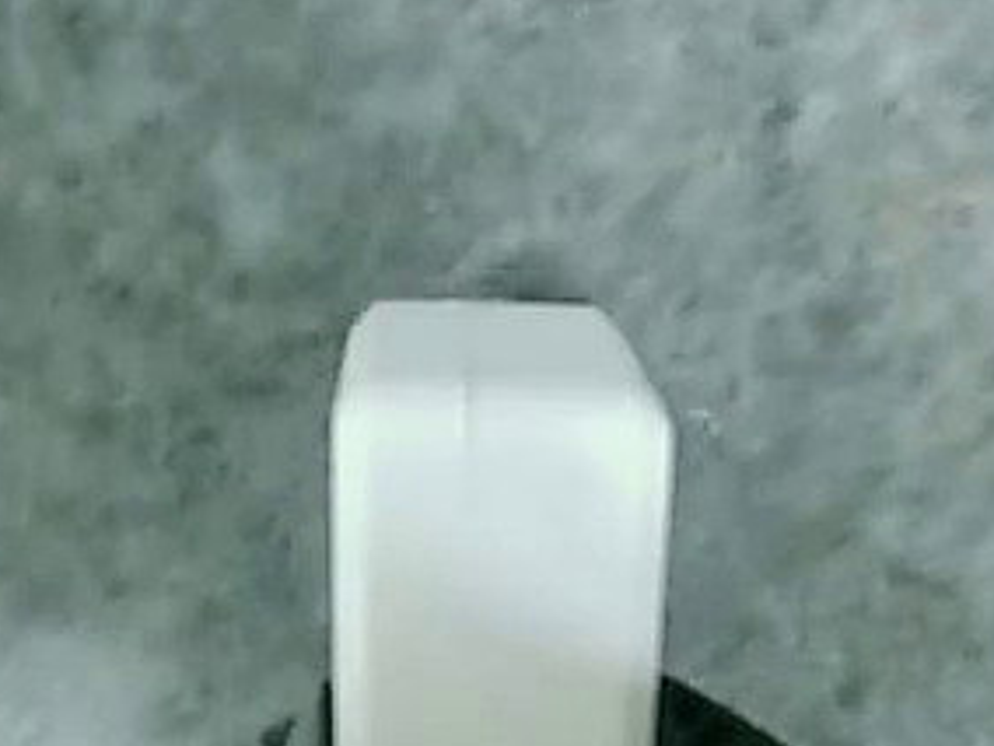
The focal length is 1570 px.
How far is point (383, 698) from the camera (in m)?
0.11
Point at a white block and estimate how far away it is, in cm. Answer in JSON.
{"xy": [505, 611], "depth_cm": 10.4}
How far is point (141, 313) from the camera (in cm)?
12.9
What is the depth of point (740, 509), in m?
0.14
